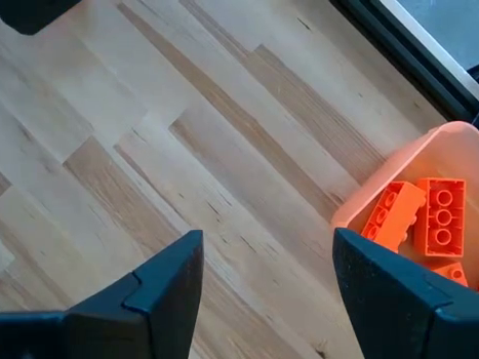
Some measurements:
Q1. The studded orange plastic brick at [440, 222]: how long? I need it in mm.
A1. approximately 64 mm

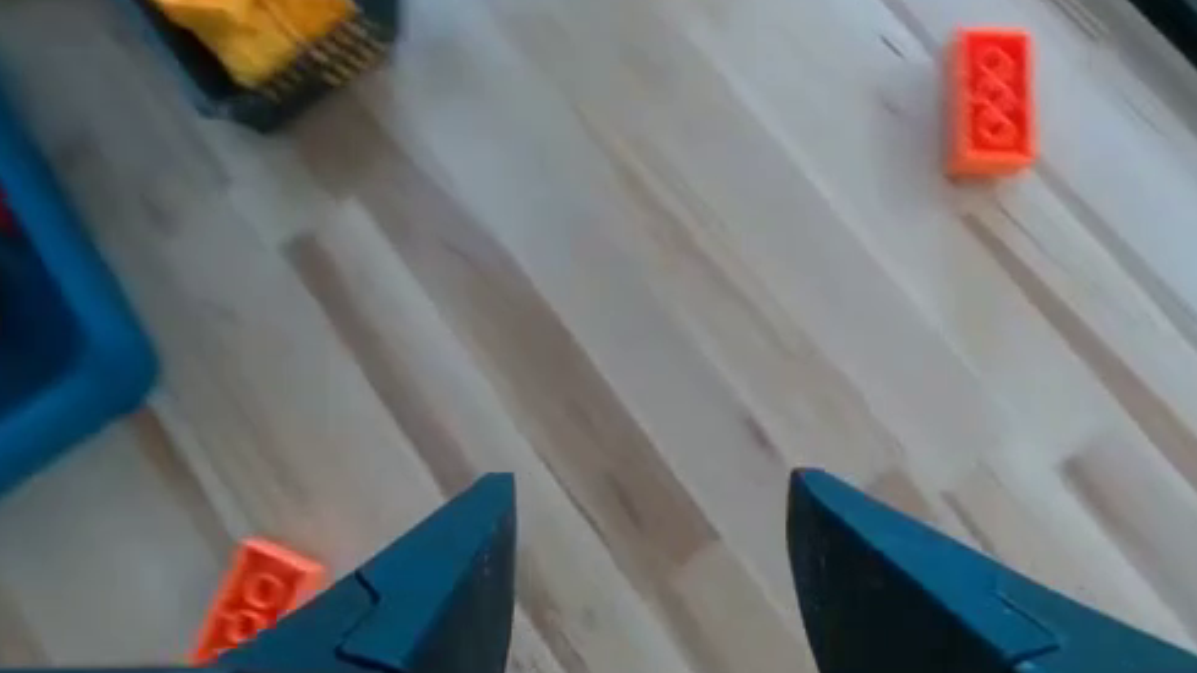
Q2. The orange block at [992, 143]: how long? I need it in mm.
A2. approximately 69 mm

